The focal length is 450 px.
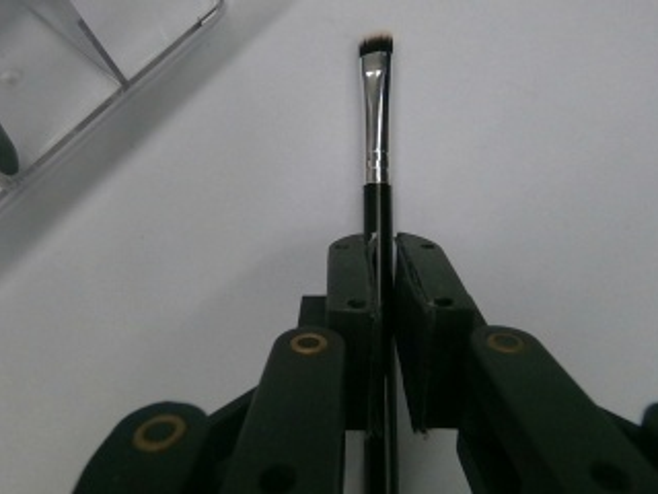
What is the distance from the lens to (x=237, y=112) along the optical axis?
128 millimetres

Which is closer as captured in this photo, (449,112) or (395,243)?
(395,243)

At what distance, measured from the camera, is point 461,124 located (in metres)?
0.13

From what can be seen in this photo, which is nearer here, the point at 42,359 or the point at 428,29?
the point at 42,359

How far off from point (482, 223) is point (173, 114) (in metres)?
0.09

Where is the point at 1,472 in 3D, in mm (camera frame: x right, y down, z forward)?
(-75, 52, 103)

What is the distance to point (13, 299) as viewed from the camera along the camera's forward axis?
0.11m

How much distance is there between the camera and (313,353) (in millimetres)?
65

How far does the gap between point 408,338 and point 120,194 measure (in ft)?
0.29

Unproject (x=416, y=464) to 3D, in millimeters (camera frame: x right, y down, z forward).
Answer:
(18, 44, 90)

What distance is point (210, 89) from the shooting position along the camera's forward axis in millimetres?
130

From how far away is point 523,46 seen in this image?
0.13 meters

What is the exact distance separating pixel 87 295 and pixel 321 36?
9.9 cm

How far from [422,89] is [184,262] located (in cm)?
8.3

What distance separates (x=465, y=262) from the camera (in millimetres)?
115

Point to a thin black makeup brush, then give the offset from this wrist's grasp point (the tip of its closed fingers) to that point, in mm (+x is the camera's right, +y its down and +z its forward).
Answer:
(375,155), offset (2, -33, 9)

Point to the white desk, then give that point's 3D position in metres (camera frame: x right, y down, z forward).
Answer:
(564, 155), at (0.065, -0.025, 0.123)

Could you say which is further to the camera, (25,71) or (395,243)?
(25,71)

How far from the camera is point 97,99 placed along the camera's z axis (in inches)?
4.91
